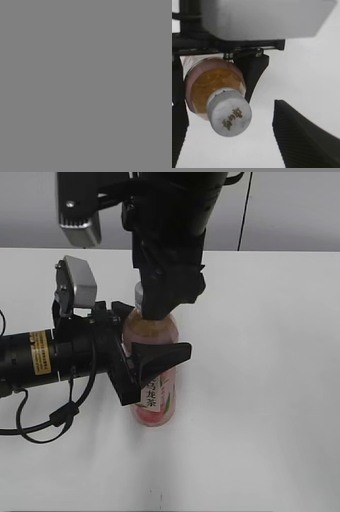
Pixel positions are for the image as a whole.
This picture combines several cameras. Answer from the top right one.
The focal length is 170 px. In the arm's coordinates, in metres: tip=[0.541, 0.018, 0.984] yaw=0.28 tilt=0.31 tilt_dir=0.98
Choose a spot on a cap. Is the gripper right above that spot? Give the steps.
Cap: at (229, 116)
Spot straight below the gripper: (231, 113)
Offset right in the image ≈ -0.005 m
Offset up in the image ≈ 0.005 m
Image right, in the arm's axes = (cos(yaw), sin(yaw)) = (cos(0.28), sin(0.28)) = (0.961, 0.276)
Image up, in the arm's axes = (-sin(yaw), cos(yaw)) = (-0.276, 0.961)
Move = offset right × image right + offset up × image up = -0.005 × (0.961, 0.276) + 0.005 × (-0.276, 0.961) = (-0.006, 0.003) m
New position = tip + move = (0.541, 0.018) + (-0.006, 0.003) = (0.535, 0.021) m
Length of the move = √((-0.006)² + 0.003²) = 0.007 m
Lined up (within 0.02 m)? 0.007 < 0.02, so yes
